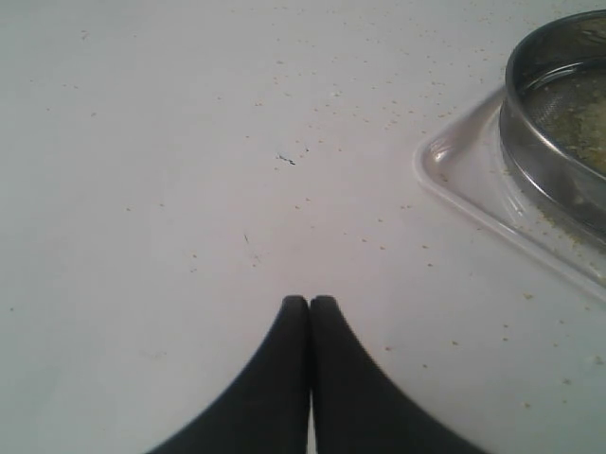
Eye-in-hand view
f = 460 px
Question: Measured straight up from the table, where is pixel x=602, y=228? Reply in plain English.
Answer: Its height is 2.1cm.

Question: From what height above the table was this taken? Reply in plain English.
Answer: It's 21.5cm up.

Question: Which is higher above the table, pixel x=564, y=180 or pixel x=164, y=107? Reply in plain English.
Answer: It's pixel x=564, y=180.

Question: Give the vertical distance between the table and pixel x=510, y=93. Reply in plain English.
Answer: It's 4.8cm up.

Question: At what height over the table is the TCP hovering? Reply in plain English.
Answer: The drop is 10.5cm.

